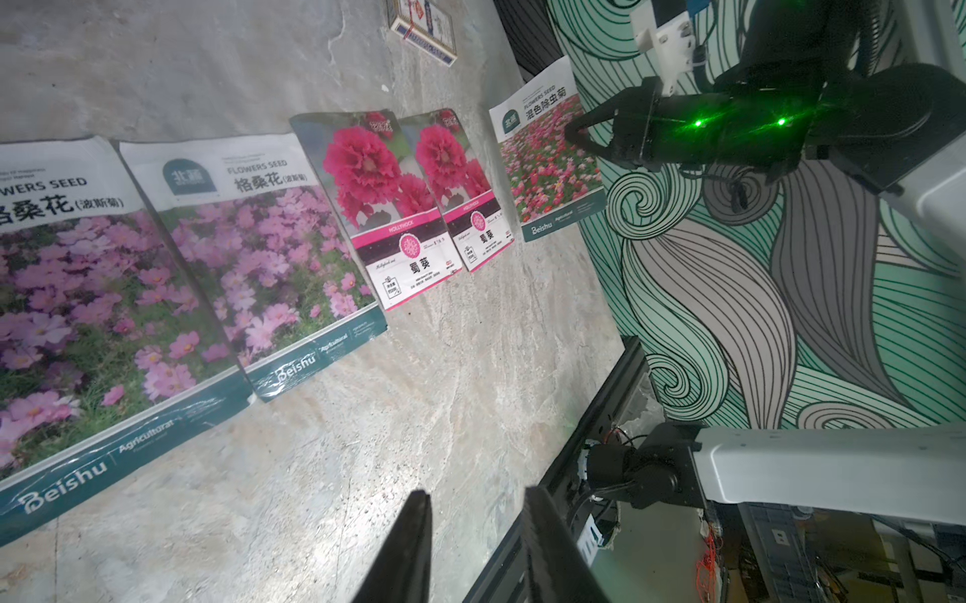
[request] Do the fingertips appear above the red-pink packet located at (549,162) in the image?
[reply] no
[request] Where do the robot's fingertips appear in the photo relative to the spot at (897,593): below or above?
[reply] above
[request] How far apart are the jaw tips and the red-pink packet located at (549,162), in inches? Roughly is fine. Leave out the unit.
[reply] 16
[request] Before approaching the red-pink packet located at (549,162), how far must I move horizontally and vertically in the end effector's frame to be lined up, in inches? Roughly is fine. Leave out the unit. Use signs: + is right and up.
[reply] [4, 2]
